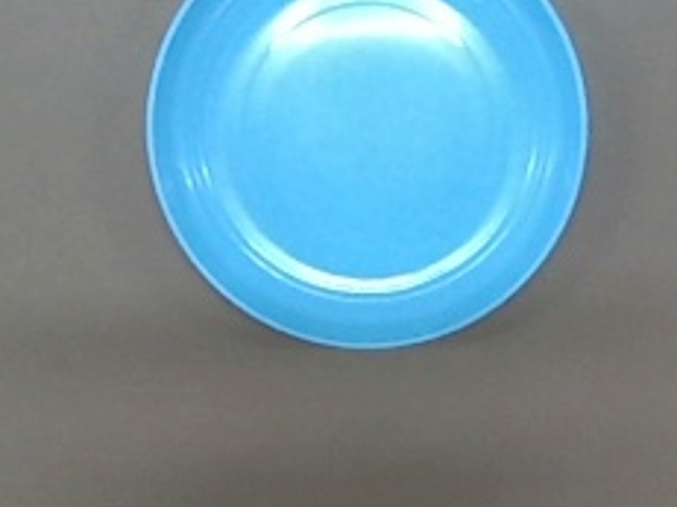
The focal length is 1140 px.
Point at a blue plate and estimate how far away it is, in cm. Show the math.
Pixel: (367, 127)
Endpoints: (145, 128), (587, 128)
Apparent size = 587 - 145 = 442 px
Physical size ≈ 19.8 cm
Distance from the camera = focal length × physical size / apparent size = 1140 × 19.8 / 442 = 51.1 cm
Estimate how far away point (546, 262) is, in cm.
54.7
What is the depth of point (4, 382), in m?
0.553
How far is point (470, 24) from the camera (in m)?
0.519
